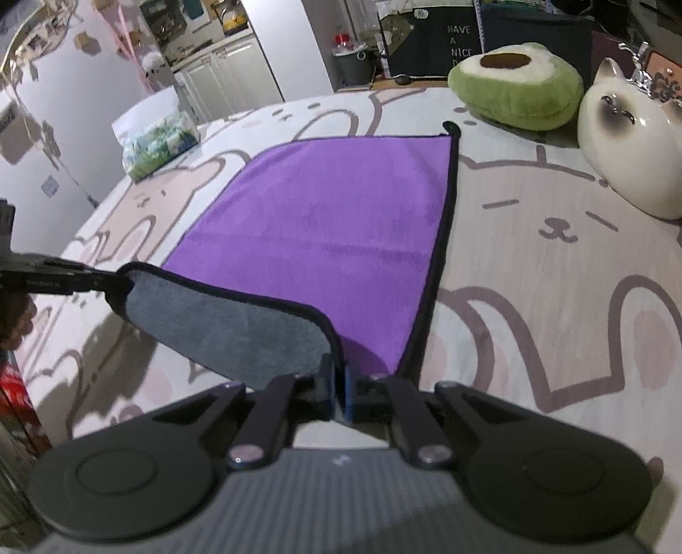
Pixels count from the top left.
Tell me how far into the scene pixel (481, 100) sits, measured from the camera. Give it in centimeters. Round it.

30 cm

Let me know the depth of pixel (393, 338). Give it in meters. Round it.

0.20 m

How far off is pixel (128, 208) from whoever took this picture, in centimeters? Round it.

51 cm

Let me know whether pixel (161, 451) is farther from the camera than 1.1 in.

yes

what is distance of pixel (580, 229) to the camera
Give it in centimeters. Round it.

21 cm

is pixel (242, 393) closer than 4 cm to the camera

no

